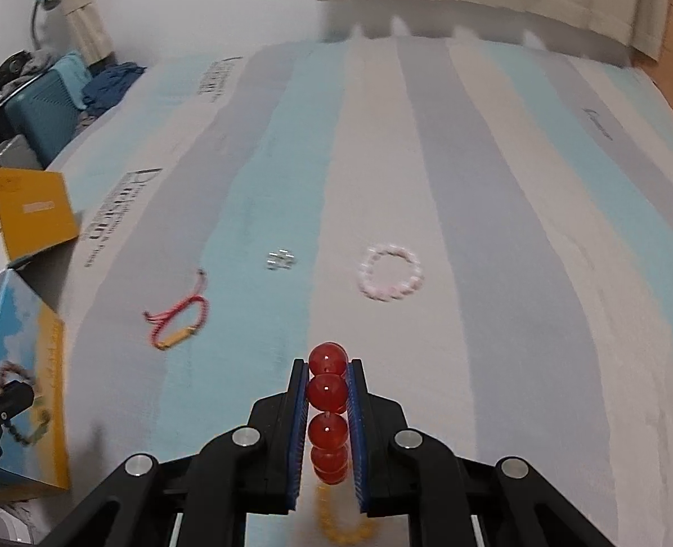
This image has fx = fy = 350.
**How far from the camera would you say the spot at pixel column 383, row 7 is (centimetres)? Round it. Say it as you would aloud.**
eighty-nine centimetres

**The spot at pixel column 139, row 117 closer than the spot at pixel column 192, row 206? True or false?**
false

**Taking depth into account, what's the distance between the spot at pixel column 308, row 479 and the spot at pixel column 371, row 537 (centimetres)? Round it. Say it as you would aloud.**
seven centimetres

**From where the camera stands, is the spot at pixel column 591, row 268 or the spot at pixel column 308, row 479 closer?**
the spot at pixel column 308, row 479

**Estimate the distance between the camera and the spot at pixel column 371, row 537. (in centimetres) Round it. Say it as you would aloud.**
twenty-one centimetres

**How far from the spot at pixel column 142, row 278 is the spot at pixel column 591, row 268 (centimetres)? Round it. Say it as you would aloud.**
fifty-seven centimetres

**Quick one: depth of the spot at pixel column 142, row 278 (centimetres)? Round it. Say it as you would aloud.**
thirty-nine centimetres

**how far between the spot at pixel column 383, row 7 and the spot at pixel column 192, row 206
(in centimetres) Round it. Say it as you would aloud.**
ninety-five centimetres

